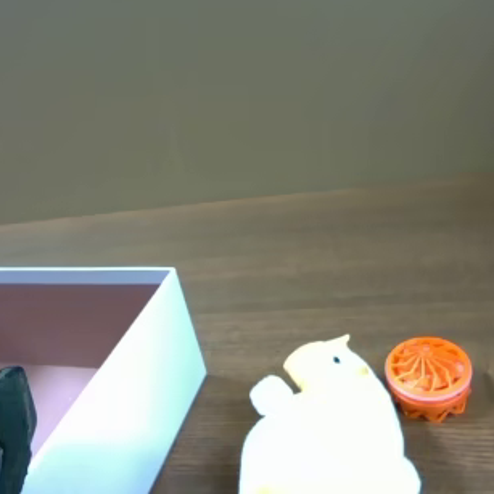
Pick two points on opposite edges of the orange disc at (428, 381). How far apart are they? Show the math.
True size ≈ 5.3 cm
Edges: (428, 337), (428, 420)
Size in pixels = 420 - 337 = 83 px
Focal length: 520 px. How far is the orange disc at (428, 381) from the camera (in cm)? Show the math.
Distance = focal length × true size / size in pixels = 520 × 5.3 / 83 = 33.2 cm
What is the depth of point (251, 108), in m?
0.605
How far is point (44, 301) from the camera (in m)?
0.356
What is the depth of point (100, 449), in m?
0.247
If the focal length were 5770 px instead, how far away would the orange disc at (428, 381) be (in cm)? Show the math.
Distance = focal length × true size / size in pixels = 5770 × 5.3 / 83 = 368.4 cm
